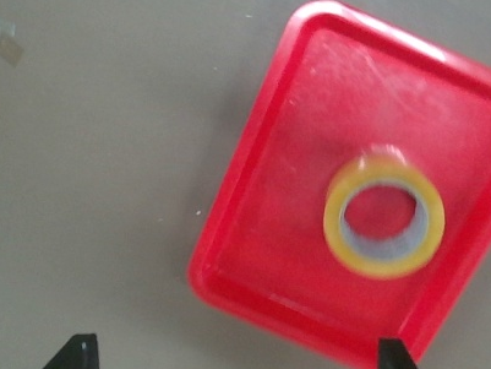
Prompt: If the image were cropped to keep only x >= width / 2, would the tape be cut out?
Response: No

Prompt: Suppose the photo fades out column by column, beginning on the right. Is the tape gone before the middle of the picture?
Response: Yes

